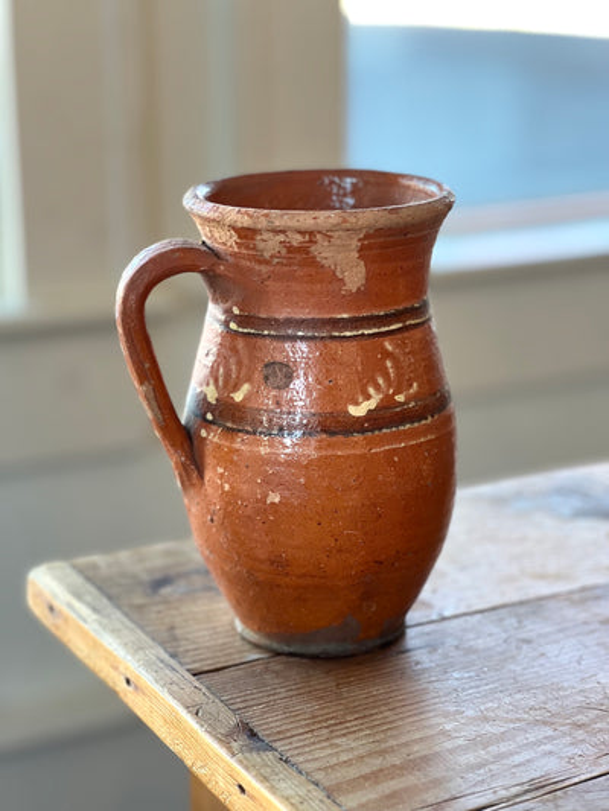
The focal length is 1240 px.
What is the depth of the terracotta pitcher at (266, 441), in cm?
70.3
